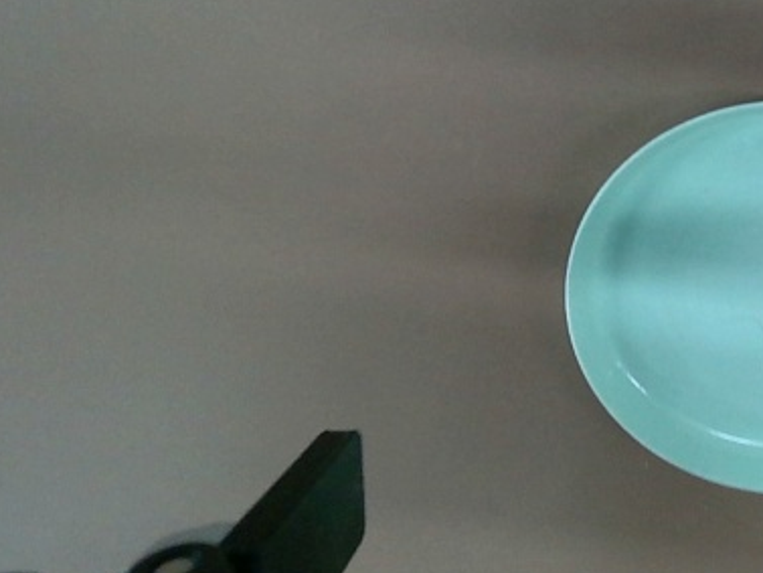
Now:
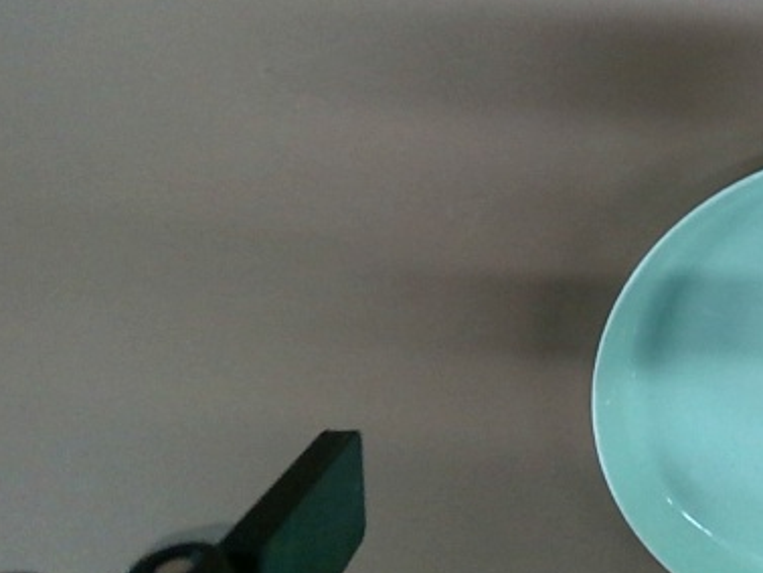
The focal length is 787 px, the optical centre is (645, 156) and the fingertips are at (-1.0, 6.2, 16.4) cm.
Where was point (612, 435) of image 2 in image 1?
[582, 326]
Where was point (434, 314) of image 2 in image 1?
[442, 225]
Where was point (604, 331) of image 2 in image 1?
[573, 241]
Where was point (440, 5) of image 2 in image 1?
out of view
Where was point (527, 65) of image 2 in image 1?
[514, 25]
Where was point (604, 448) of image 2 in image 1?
[575, 336]
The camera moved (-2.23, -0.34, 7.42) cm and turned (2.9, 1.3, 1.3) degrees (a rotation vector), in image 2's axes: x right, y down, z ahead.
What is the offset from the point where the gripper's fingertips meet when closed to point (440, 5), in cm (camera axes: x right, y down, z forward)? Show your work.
Match in image 1: out of view, so can't triangulate
Depth by eye ≈ 24.1 cm
Right of the camera = (x - centre x) · depth / focal length = (440 - 645) · 24.1 / 787 = -6.3 cm
Down from the camera = (y - centre y) · depth / focal length = (5 - 156) · 24.1 / 787 = -4.6 cm
Offset = (right, down, depth) - fingertips = (-6.3, -4.6, 24.1) - (-1.0, 6.2, 16.4) = (-5.3, -10.8, 7.7) cm
Is that point where the fingertips would close? no
